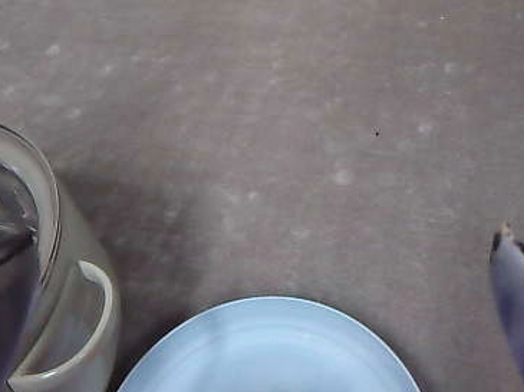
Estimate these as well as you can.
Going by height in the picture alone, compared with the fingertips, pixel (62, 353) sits lower.
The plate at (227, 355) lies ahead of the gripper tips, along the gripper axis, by 23.2 centimeters.
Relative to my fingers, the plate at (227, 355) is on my left.
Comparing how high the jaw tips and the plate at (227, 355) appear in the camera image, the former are higher.
